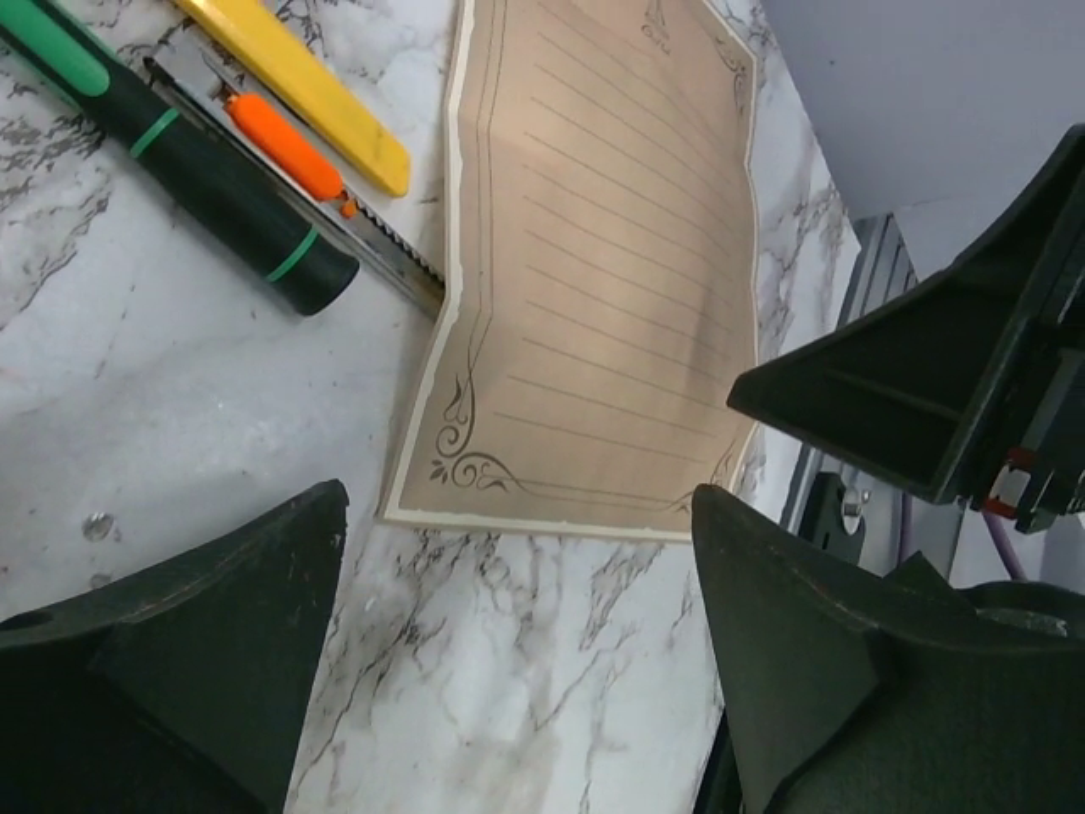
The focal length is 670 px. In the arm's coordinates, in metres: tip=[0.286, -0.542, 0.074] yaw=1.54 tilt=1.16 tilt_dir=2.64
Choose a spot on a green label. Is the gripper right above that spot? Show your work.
Green label: pixel (85, 68)
Spot straight below the gripper: (390, 494)
Error right in the picture ≈ -0.080 m
Error up in the picture ≈ 0.082 m
Picture right, in the arm's axes = (cos(yaw), sin(yaw)) = (cos(1.54), sin(1.54)) = (0.031, 1.000)
Picture up, in the arm's axes = (-sin(yaw), cos(yaw)) = (-1.000, 0.031)
Move = error right × picture right + error up × picture up = -0.080 × (0.031, 1.000) + 0.082 × (-1.000, 0.031) = (-0.084, -0.077) m
New position = tip + move = (0.286, -0.542) + (-0.084, -0.077) = (0.202, -0.619) m
Length of the move = √((-0.084)² + (-0.077)²) = 0.114 m
Lined up (within 0.02 m)? 0.114 ≥ 0.02, so no
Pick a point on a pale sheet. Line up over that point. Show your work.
Pale sheet: pixel (594, 340)
Spot straight below the gripper: (390, 494)
Error right in the picture ≈ 0.071 m
Error up in the picture ≈ 0.051 m
Picture right, in the arm's axes = (cos(yaw), sin(yaw)) = (cos(1.54), sin(1.54)) = (0.031, 1.000)
Picture up, in the arm's axes = (-sin(yaw), cos(yaw)) = (-1.000, 0.031)
Move = error right × picture right + error up × picture up = 0.071 × (0.031, 1.000) + 0.051 × (-1.000, 0.031) = (-0.049, 0.073) m
New position = tip + move = (0.286, -0.542) + (-0.049, 0.073) = (0.237, -0.469) m
Length of the move = √((-0.049)² + 0.073²) = 0.088 m
Already lined up (within 0.02 m)? 0.088 ≥ 0.02, so no
